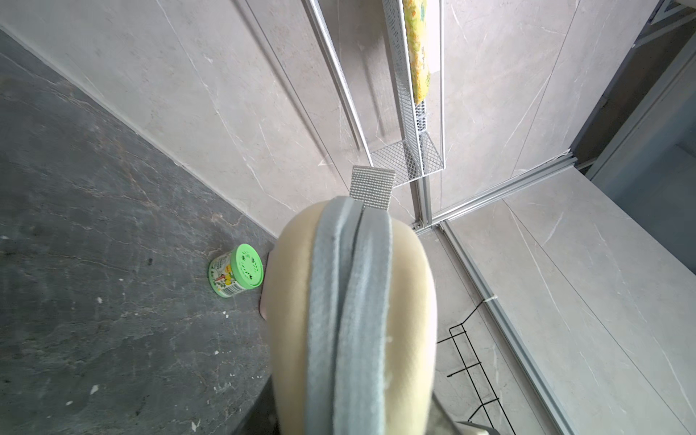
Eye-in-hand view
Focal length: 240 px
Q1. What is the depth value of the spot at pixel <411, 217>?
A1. About 32.9 in.

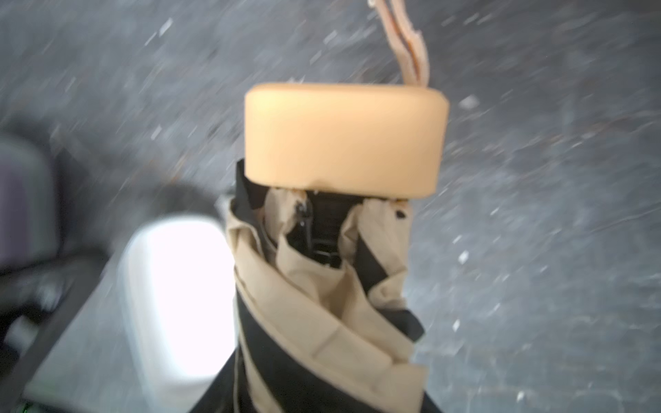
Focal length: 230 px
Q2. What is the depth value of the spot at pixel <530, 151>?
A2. About 6.2 in.

